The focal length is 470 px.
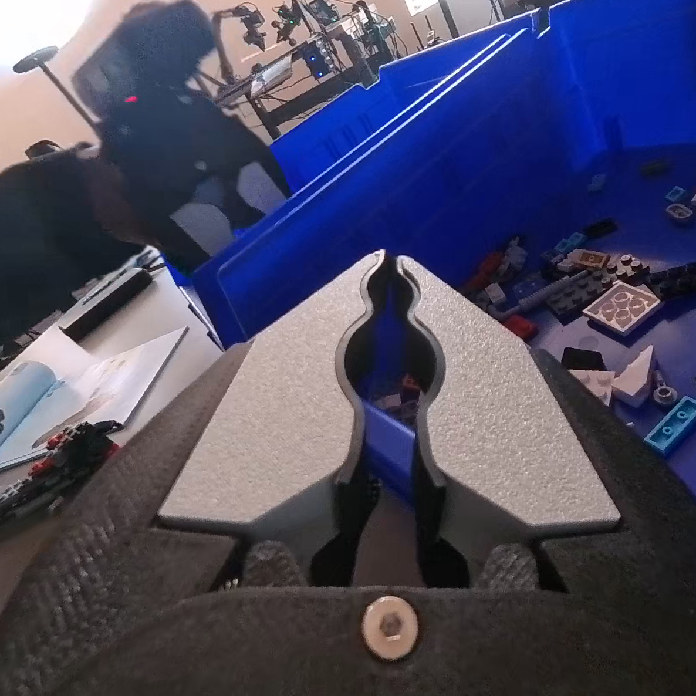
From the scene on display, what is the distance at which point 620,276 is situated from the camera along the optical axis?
0.214m

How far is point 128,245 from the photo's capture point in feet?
1.152

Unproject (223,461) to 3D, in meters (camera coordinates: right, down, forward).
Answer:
(-0.018, 0.017, 0.077)

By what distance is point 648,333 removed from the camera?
0.190 metres

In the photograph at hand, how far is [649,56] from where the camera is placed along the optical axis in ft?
0.818

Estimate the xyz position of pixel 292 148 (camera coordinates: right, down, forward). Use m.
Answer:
(-0.050, -0.192, 0.438)

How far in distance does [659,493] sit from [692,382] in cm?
12.9

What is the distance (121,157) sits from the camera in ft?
0.879

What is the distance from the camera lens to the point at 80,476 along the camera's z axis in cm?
36.6

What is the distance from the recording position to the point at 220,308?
0.809ft

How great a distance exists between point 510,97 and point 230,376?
268mm

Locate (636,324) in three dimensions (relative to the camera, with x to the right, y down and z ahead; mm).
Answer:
(124, -11, 191)

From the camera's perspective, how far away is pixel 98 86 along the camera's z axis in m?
0.242

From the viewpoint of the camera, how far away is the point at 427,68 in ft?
1.296
